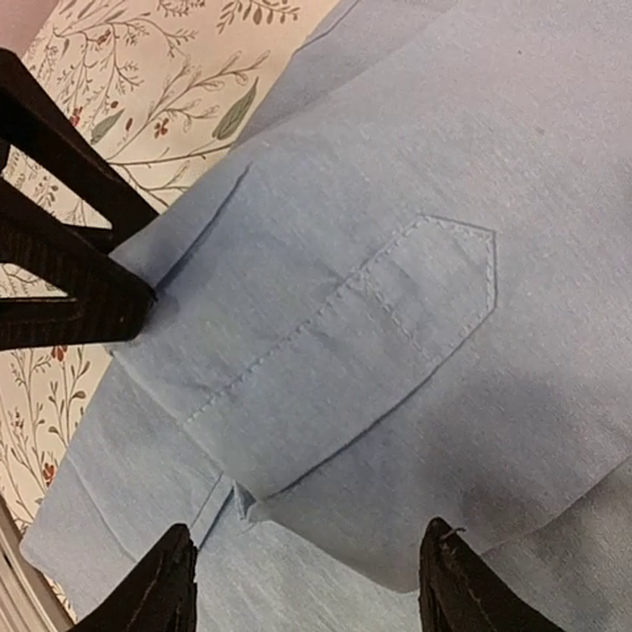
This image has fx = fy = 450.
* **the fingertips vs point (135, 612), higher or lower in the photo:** higher
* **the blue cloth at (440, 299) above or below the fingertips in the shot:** above
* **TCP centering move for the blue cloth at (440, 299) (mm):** 37 to the right; 40 up
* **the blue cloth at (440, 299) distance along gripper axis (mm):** 47
